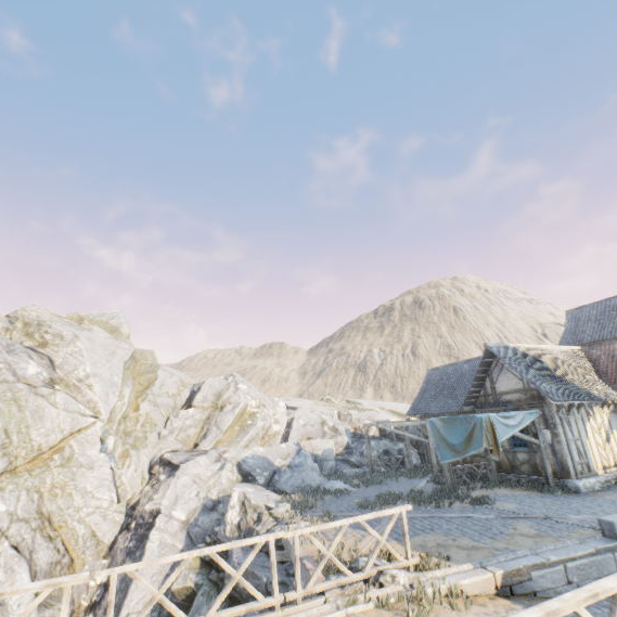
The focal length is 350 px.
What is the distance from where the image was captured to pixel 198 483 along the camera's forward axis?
18.2m

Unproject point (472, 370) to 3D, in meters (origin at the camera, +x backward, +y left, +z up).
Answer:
(-20.75, -9.92, -3.78)

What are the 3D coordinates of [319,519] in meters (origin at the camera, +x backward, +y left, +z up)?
(-12.46, -0.41, -7.59)

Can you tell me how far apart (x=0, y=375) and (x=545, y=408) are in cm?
2511

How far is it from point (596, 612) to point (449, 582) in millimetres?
2816

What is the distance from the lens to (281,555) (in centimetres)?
1029

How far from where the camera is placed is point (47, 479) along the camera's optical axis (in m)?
15.9

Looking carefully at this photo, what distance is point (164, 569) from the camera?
1464 centimetres

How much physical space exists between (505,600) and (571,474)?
32.6 feet

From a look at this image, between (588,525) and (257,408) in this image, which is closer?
(588,525)

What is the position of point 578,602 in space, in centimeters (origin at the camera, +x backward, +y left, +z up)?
(-348, -275, -299)

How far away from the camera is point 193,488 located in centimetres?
1785

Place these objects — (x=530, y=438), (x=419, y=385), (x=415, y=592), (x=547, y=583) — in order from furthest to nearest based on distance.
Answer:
1. (x=419, y=385)
2. (x=530, y=438)
3. (x=547, y=583)
4. (x=415, y=592)

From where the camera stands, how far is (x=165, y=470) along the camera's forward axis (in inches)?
747

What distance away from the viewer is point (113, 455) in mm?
18398

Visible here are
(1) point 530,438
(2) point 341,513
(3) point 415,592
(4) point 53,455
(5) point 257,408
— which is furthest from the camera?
(5) point 257,408

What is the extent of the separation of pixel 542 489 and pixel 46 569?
1997 cm

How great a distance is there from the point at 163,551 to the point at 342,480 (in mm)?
9410

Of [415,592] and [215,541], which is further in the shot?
[215,541]

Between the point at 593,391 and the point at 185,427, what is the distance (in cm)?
2222

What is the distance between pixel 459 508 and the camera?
12.5 m

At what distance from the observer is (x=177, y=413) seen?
76.2 ft

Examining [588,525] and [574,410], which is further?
[574,410]
